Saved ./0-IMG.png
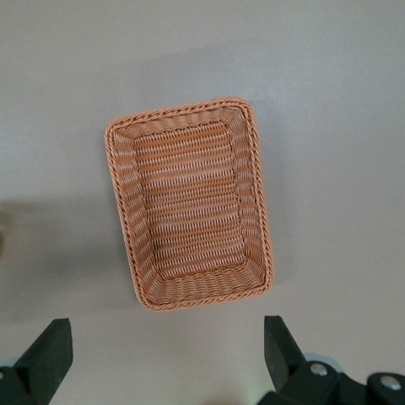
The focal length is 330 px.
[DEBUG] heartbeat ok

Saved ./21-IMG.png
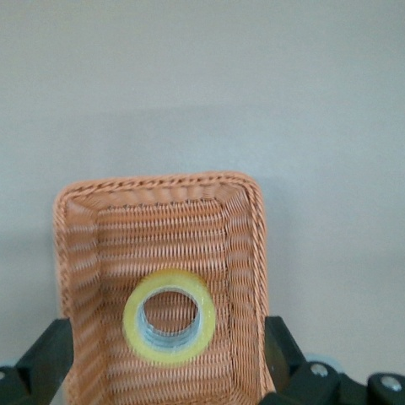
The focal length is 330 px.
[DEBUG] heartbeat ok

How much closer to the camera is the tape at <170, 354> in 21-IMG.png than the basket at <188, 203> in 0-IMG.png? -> 20.0 centimetres.
